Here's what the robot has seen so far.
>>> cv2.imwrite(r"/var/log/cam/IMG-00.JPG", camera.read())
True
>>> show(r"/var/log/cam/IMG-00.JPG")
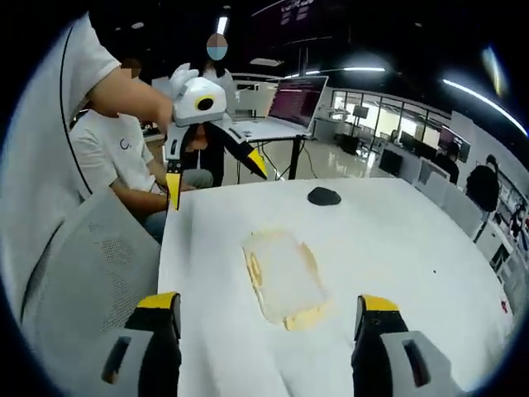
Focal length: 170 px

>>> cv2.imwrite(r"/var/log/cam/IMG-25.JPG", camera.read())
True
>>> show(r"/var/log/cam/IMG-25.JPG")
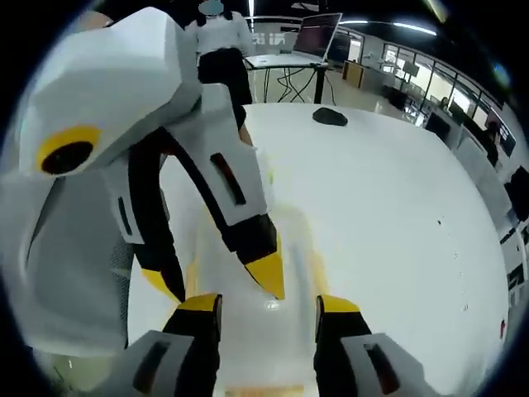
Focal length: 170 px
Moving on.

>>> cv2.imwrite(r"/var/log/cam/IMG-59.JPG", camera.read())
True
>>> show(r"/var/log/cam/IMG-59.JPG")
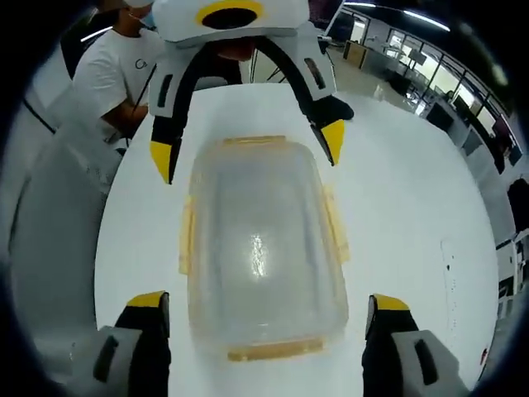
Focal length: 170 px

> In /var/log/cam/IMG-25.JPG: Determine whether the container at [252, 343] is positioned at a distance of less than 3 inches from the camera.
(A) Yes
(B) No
(B)
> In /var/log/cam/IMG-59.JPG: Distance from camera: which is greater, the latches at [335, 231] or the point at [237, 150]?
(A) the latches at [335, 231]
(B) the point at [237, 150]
(B)
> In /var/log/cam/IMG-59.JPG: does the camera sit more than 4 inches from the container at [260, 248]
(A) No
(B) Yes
(B)
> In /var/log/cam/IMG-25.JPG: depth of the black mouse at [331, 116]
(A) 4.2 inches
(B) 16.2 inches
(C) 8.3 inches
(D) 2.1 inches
(B)
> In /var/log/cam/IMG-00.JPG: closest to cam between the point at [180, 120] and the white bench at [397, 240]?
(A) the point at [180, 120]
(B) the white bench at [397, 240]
(A)
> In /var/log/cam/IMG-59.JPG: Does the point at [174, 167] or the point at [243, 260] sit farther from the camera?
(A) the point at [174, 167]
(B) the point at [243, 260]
(B)
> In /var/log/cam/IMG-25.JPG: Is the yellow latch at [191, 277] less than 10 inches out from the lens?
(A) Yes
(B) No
(A)
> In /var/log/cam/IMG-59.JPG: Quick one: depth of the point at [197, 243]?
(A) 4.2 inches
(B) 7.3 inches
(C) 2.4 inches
(B)
